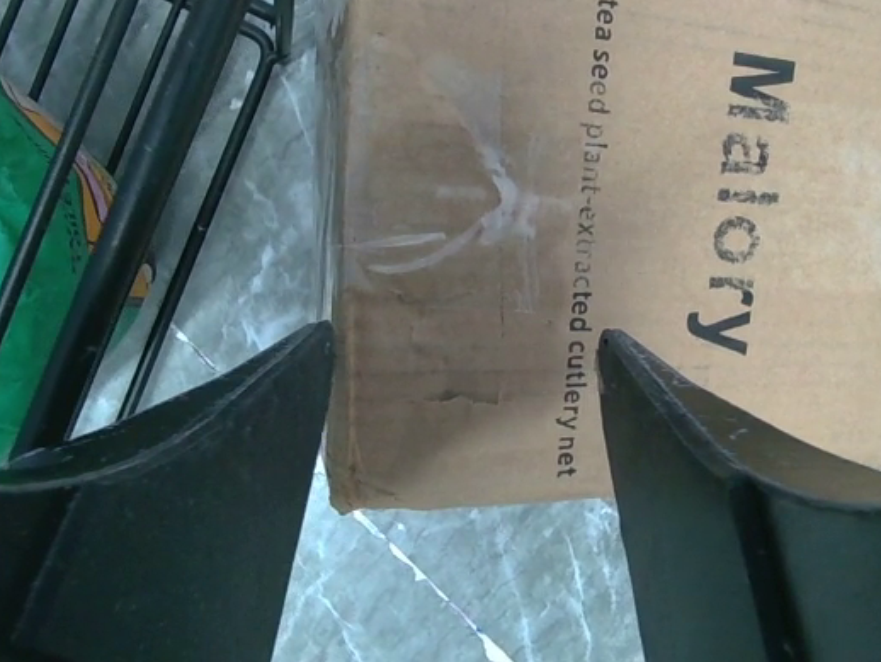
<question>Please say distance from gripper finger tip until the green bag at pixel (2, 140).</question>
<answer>9.5 centimeters</answer>
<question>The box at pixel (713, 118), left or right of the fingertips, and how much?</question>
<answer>right 6.6 centimeters</answer>
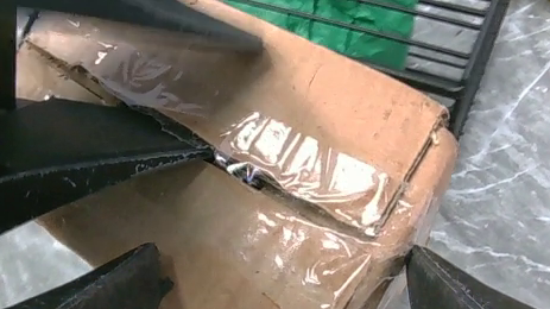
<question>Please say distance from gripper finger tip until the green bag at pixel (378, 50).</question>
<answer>15.9 centimeters</answer>
